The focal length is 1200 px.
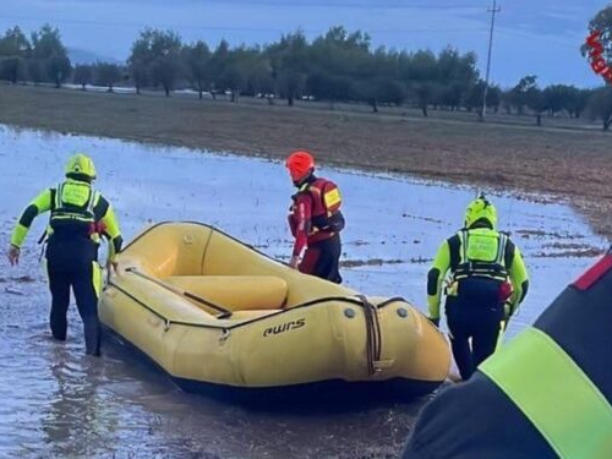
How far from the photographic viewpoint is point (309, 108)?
5728 centimetres

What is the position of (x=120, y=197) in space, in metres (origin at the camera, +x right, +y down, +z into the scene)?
(-3.20, -0.55, 20.72)

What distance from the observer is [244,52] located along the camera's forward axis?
79421 millimetres

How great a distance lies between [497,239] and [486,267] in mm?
222

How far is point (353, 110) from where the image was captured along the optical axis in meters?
56.3

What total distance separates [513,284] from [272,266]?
322cm

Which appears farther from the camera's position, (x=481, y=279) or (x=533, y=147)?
(x=533, y=147)

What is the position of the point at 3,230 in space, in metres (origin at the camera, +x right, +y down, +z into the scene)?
(-4.01, 0.02, 15.90)

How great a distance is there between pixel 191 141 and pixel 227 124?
767 cm

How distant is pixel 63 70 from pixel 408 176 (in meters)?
55.9

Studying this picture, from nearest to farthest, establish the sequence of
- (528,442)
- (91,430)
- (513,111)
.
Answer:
(528,442), (91,430), (513,111)

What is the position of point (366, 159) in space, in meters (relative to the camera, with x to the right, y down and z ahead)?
(1.62, -1.86, 31.91)

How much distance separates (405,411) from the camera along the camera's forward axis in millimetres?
8087

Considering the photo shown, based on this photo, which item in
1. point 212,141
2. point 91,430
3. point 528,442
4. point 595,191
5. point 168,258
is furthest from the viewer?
point 212,141

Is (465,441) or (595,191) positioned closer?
(465,441)

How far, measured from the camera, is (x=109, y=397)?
8264mm

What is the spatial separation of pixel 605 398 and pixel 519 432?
8cm

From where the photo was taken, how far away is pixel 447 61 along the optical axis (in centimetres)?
6780

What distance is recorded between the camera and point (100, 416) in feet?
25.3

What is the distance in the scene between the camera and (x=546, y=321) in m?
1.09

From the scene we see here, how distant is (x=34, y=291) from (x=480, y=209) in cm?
549

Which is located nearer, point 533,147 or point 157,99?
point 533,147

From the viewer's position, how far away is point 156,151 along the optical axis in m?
32.5
